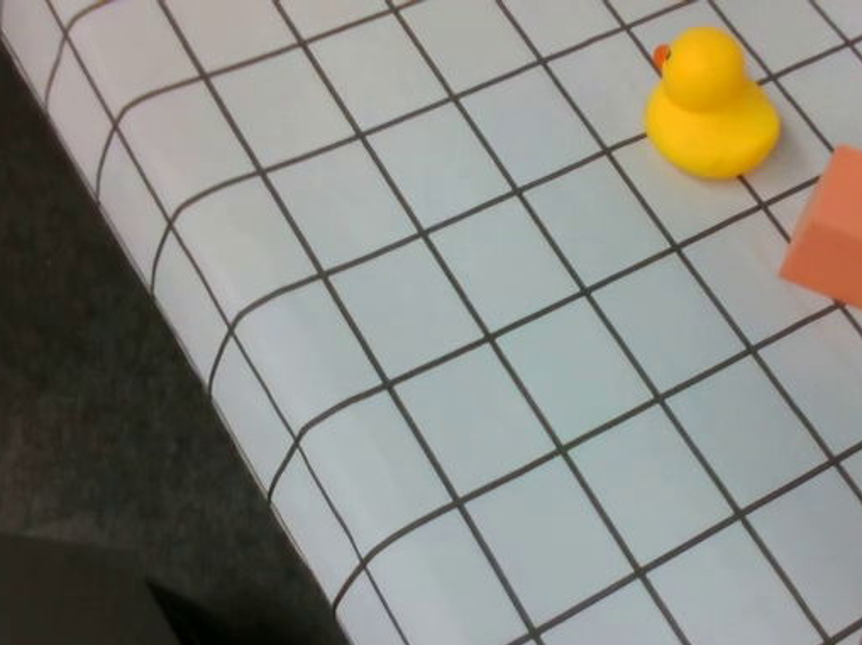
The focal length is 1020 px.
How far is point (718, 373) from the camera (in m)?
0.367
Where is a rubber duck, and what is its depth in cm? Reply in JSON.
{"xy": [712, 105], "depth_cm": 37.7}
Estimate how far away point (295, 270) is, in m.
0.369
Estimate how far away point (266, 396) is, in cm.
36.3
